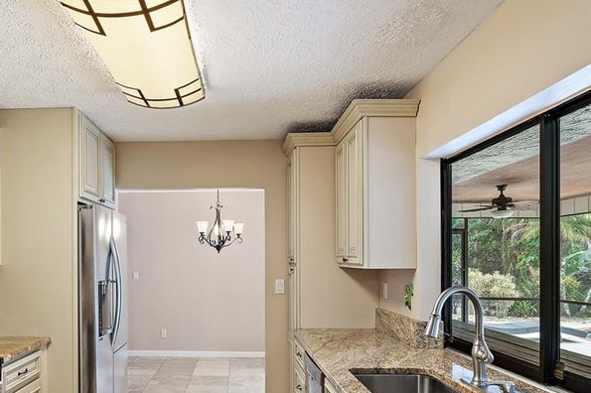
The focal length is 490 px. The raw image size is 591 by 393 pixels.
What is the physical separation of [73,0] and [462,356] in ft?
7.82

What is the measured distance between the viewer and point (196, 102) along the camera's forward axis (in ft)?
9.75

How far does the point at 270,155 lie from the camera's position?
13.5 feet

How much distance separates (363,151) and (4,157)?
2252mm

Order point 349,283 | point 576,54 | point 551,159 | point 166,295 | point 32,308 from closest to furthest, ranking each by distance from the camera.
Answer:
point 576,54 → point 551,159 → point 32,308 → point 349,283 → point 166,295

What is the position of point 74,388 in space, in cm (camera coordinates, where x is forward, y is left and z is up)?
(281, 140, -122)

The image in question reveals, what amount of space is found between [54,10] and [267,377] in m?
3.03

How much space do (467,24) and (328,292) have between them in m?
2.00

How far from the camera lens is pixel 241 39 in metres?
2.26

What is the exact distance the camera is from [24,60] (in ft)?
7.63

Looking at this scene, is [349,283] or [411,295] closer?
[411,295]

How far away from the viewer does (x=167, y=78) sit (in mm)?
2328

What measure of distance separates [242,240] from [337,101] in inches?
148

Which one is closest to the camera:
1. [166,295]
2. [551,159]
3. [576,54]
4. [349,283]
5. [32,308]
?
[576,54]

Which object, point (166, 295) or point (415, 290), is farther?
point (166, 295)

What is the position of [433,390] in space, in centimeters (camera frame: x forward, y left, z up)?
(225, -61, -89)

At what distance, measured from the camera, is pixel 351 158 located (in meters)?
3.30

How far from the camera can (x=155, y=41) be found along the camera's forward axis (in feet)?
6.46

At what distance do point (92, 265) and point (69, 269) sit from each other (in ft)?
0.49

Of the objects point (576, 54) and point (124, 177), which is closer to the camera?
point (576, 54)

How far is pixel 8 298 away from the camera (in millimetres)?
2841

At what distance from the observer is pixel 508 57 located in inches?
83.4

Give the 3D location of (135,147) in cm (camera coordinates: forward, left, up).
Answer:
(401, 134, 40)
